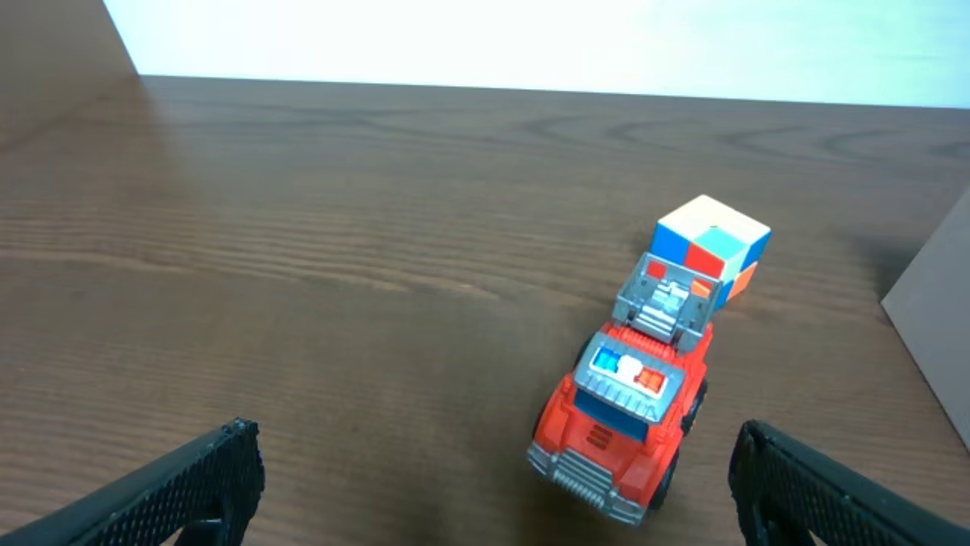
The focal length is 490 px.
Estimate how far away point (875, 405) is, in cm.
26.5
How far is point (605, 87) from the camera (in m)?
0.57
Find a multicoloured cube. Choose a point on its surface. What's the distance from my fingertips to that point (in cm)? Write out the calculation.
Where the fingertips would meet: at (483, 448), depth ≈ 9.5 cm
Multicoloured cube: at (708, 237), depth ≈ 29.4 cm
Forward = object depth - fingertip depth = 29.4 - 9.5 = 19.9 cm
Right of the fingertips ≈ 13.3 cm
Down from the fingertips ≈ -5.6 cm
Distance = √(forward² + right² + down²) = √(19.9² + 13.3² + (-5.6)²) = 24.6 cm
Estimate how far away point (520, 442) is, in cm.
25.3
